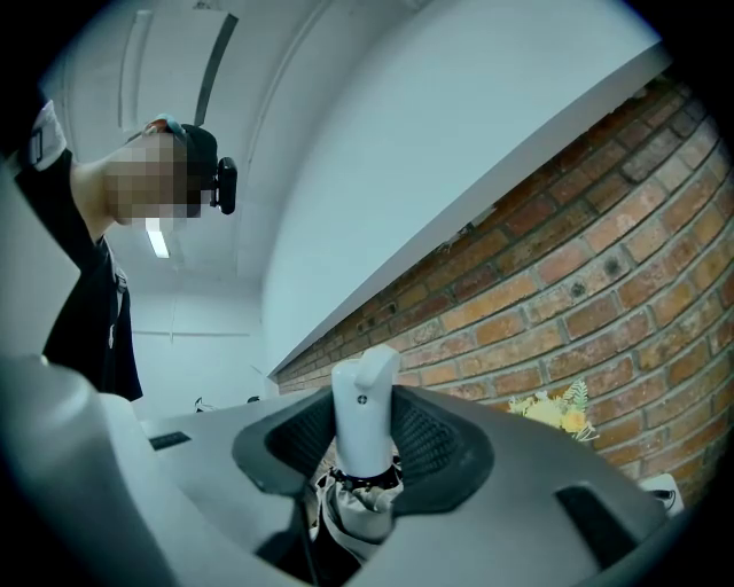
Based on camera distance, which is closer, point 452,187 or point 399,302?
point 452,187

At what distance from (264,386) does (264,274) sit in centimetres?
171.0

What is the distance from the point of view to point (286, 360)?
1.293m

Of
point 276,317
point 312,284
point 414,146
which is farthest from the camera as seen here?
point 276,317

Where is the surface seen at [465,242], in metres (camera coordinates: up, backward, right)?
(0.142, -0.380, 0.242)

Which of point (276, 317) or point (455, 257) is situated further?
point (276, 317)

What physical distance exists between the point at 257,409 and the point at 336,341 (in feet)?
2.673

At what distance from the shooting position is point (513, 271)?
0.294m

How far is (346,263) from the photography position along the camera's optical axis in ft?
1.780

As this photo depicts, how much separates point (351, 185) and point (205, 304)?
9.657 feet

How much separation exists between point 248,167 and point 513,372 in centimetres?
224.4

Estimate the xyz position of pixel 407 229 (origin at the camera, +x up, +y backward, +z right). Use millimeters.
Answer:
(151, -351, 88)

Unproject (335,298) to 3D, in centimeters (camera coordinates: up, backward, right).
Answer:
(0.5, -58.6, -10.7)

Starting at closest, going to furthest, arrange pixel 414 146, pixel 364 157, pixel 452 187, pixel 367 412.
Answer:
pixel 367 412, pixel 452 187, pixel 414 146, pixel 364 157

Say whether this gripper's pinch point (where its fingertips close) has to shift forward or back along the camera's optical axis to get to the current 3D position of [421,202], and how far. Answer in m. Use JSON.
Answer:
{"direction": "forward", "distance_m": 0.217}

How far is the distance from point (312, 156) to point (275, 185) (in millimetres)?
753

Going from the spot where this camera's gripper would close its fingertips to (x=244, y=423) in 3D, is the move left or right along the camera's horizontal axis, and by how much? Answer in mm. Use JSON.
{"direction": "left", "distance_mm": 39}

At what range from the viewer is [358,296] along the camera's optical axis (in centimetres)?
53.9

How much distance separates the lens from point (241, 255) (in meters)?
2.188

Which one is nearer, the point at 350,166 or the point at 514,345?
the point at 514,345

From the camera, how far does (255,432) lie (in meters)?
0.045

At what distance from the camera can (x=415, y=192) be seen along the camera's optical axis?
0.336 m

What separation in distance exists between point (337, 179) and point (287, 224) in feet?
2.988

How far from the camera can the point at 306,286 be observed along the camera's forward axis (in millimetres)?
828

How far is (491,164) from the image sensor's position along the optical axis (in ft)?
0.676

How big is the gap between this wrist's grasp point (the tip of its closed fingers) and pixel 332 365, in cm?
85.4

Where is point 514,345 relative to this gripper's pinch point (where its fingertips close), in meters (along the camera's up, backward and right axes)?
(-0.040, -0.178, 0.309)
